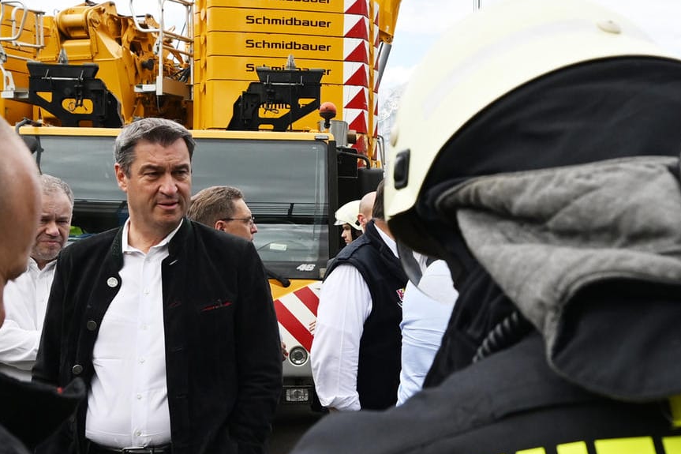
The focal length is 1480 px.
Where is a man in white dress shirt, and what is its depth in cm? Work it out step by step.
Pixel: (361, 323)
Edges: (351, 409), (375, 195)
Apparent size = √((375 - 351)² + (409 - 195)²) = 215 px
Actual size ≈ 72.3 cm
Distance from the camera = focal length × actual size / apparent size = 1480 × 72.3 / 215 = 497.7 cm
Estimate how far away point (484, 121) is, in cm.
235.0
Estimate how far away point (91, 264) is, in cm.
441.6
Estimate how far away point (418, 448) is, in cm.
220.7
